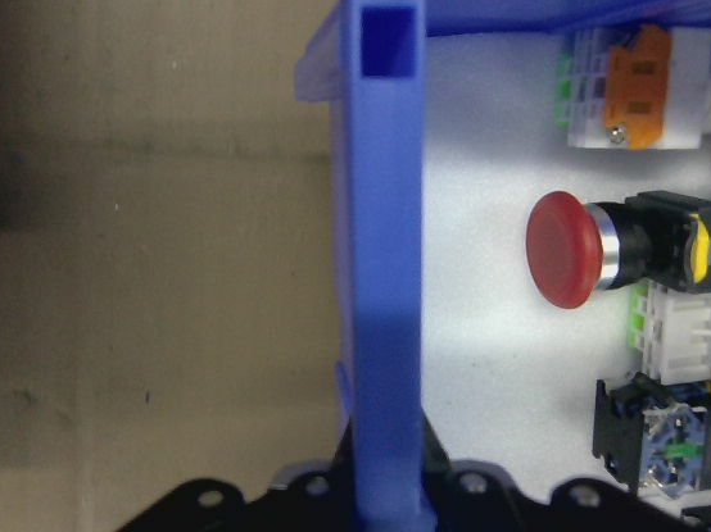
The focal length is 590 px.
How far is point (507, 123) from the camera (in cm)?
25.2
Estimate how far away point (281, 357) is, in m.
0.317
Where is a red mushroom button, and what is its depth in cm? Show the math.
Position in the image: (567, 249)
Endpoints: (564, 192), (564, 308)
Size in pixels = 308 - 192 = 116 px
True size ≈ 4.7 cm
Distance = focal length × true size / size in pixels = 590 × 4.7 / 116 = 23.9 cm
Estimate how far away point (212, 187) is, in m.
0.295
